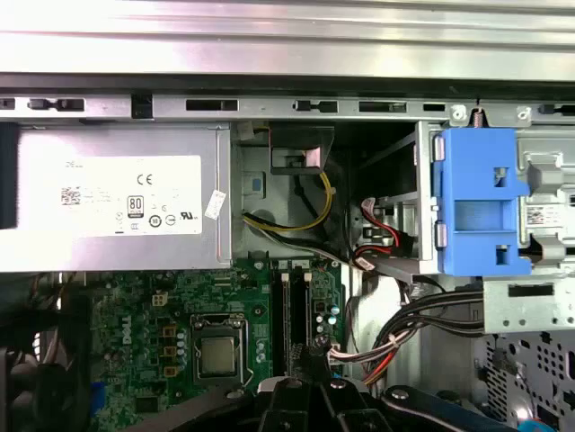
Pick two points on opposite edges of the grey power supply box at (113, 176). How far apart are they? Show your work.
Real size ≈ 7.8 cm
Opposite edges: (113, 125), (115, 269)
Apparent size = √((115 - 113)² + (269 - 125)²) = 144 px
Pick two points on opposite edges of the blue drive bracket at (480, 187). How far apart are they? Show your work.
Real size ≈ 8.1 cm
Opposite edges: (479, 128), (483, 276)
Apparent size = √((483 - 479)² + (276 - 128)²) = 148 px
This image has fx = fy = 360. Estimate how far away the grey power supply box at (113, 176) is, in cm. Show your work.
Depth = focal length · real size / apparent size = 360 · 7.8 / 144 = 19.5 cm
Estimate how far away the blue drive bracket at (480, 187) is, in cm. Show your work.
Depth = focal length · real size / apparent size = 360 · 8.1 / 148 = 19.7 cm
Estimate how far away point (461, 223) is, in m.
0.197
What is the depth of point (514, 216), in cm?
19.6
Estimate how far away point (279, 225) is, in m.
0.315
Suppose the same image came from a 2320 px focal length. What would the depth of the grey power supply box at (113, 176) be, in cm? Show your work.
Depth = focal length · real size / apparent size = 2320 · 7.8 / 144 = 125.7 cm
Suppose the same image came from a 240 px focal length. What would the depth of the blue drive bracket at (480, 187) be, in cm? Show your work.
Depth = focal length · real size / apparent size = 240 · 8.1 / 148 = 13.1 cm
